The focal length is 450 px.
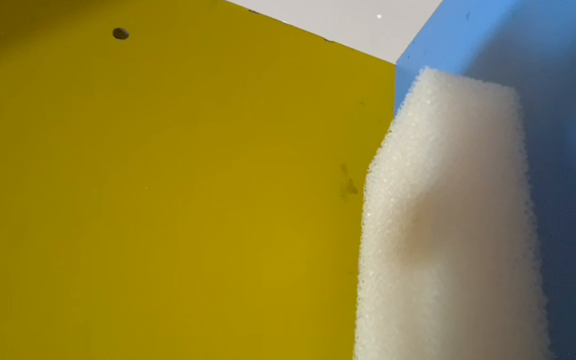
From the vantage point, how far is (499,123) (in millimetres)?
111

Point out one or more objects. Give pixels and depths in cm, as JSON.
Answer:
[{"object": "yellow side panel", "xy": [29, 209], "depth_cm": 17.2}]

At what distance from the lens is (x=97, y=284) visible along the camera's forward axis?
169 mm

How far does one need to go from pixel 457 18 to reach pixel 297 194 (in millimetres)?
99

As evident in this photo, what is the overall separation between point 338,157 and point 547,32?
109 mm

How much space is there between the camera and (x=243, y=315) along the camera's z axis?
17.6cm

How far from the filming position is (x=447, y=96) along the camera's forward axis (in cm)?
11.7

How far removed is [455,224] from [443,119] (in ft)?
0.10

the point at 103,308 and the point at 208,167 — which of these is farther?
the point at 208,167

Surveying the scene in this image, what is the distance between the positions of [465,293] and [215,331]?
0.341 ft

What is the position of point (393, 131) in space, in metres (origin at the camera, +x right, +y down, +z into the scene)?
(0.037, -0.015, 0.148)

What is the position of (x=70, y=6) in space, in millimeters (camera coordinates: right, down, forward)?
(-84, -66, 201)

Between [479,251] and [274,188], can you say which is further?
[274,188]

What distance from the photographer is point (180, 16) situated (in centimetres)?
21.3

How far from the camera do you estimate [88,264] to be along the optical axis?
170 millimetres

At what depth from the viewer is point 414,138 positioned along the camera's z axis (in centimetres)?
12.9

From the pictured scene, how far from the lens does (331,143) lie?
212mm

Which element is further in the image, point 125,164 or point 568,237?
point 125,164
